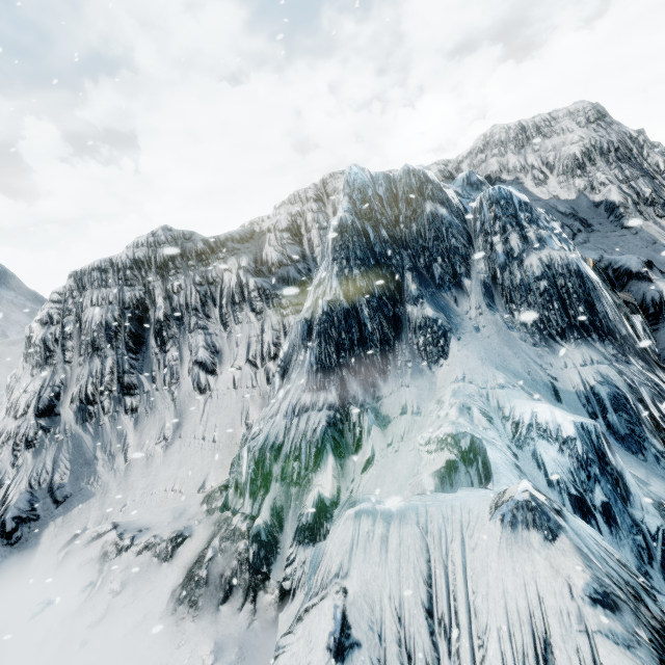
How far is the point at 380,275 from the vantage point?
21.5 feet

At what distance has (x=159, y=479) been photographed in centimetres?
625

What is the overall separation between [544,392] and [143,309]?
347 inches

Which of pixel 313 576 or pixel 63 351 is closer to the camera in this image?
pixel 313 576

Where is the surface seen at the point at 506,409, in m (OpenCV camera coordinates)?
(2.07, 0.92, 3.95)

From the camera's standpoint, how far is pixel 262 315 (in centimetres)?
845

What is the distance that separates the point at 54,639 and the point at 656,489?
271 inches

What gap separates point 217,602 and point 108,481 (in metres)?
4.08

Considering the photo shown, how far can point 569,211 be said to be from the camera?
26.0 feet

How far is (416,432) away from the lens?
434 cm

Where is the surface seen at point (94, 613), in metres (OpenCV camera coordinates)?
(-2.97, 3.50, 4.14)

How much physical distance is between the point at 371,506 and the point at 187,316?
724cm

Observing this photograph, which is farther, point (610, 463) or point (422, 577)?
point (610, 463)

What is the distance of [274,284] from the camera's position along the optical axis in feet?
29.8

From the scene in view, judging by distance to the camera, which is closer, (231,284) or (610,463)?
(610,463)

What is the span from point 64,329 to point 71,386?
4.97ft

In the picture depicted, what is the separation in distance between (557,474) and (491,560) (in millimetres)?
1487

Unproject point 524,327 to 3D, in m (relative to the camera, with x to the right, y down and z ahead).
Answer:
(3.06, -0.07, 5.30)

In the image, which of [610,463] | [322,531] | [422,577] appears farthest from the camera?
[322,531]

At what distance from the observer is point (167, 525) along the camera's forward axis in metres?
5.11

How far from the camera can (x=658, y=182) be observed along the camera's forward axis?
26.2ft

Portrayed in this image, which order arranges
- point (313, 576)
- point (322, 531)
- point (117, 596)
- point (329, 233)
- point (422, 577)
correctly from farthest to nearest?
1. point (329, 233)
2. point (117, 596)
3. point (322, 531)
4. point (313, 576)
5. point (422, 577)

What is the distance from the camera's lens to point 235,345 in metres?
8.16
